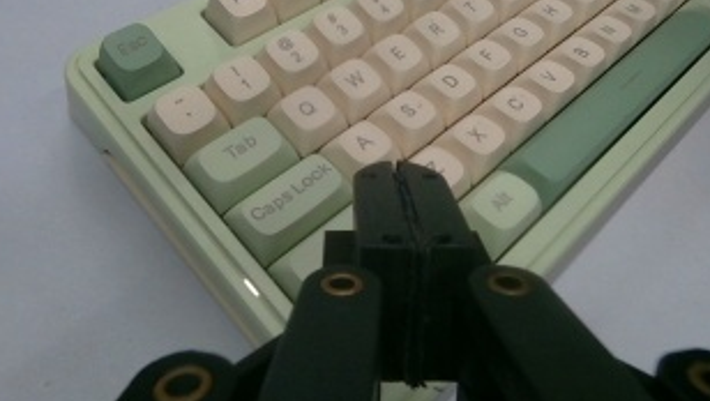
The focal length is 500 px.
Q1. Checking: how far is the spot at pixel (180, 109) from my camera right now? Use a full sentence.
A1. The depth of the spot at pixel (180, 109) is 13.5 centimetres.

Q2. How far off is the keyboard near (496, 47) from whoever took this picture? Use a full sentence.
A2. Looking through the camera, the keyboard near (496, 47) is about 16.6 centimetres away.

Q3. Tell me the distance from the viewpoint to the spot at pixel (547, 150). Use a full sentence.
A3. The spot at pixel (547, 150) sits 14.8 centimetres from the camera.

